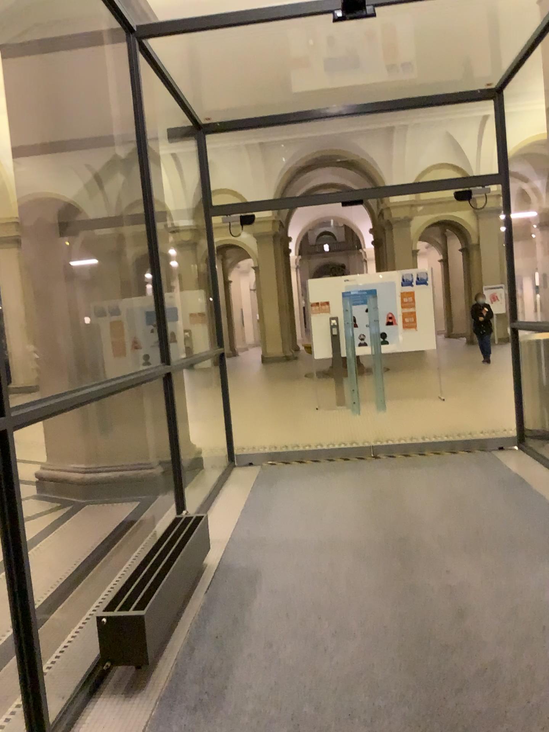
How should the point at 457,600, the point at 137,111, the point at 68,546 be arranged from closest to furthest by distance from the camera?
the point at 457,600 → the point at 137,111 → the point at 68,546

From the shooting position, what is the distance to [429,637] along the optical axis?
8.28 ft

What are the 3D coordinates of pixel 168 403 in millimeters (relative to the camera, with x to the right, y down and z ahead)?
(-649, 281, 3785)

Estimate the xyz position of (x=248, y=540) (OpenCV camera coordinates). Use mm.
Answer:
(-152, 1134, 3789)

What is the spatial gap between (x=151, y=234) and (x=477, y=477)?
9.75ft

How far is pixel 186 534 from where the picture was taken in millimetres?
3283

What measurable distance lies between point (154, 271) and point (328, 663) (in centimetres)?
248

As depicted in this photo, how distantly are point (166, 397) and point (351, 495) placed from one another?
1.67 m

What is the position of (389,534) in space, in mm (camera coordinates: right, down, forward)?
(703, 1074, 3707)

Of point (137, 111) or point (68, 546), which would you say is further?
point (68, 546)

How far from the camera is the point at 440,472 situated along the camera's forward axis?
16.0ft

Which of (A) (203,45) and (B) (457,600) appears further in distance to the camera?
(A) (203,45)

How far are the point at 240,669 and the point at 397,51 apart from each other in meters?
4.04

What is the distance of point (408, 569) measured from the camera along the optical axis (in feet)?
10.5

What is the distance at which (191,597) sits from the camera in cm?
301

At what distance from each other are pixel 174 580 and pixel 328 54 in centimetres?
362

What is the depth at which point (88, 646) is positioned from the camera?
2.61 meters

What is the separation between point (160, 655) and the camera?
2578 millimetres

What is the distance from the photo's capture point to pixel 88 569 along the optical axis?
294cm

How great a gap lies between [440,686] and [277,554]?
4.81 ft

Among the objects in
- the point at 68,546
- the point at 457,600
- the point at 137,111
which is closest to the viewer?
the point at 457,600

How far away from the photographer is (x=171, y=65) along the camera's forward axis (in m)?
4.22
